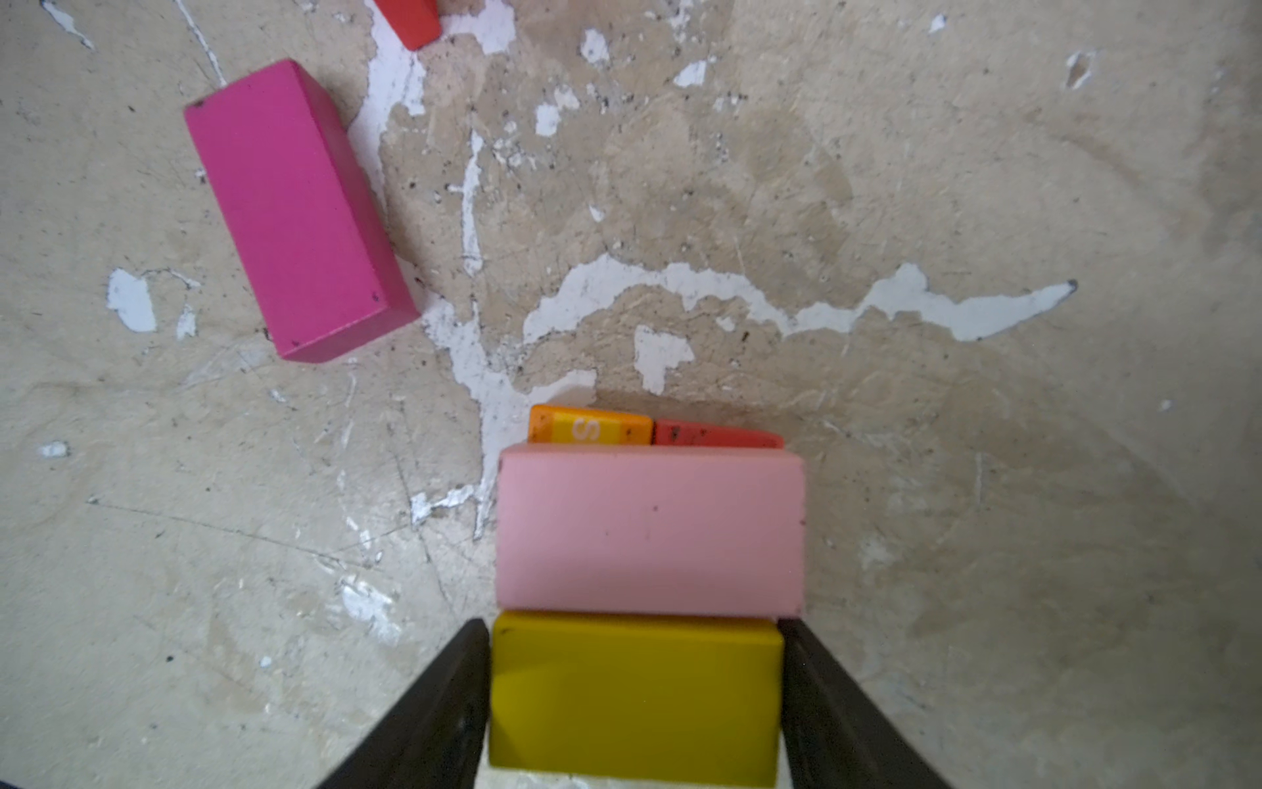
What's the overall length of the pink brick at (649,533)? 6 centimetres, roughly.
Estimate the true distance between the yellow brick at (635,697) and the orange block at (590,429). 5 centimetres or so.
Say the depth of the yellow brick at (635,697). It's about 8 centimetres away.
